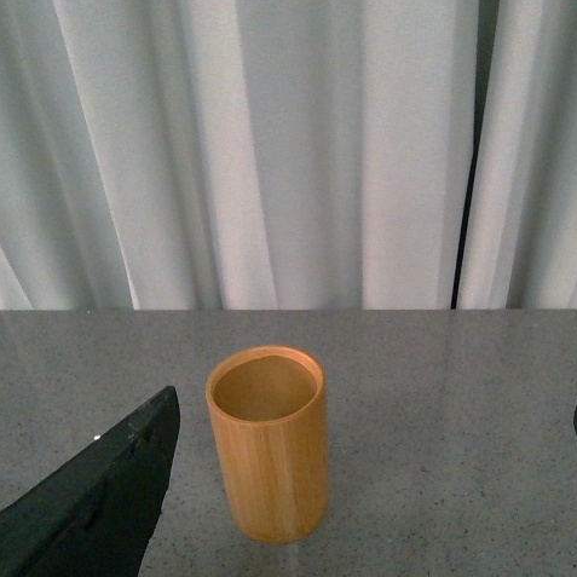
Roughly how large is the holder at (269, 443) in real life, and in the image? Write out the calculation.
Physical span ~ 14.6 cm
Edges: (264, 346), (271, 542)
Apparent span = sqrt((271 - 264)**2 + (542 - 346)**2) = 196 px
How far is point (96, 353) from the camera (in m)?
0.573
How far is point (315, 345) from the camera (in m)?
0.580
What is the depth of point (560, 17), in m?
0.487
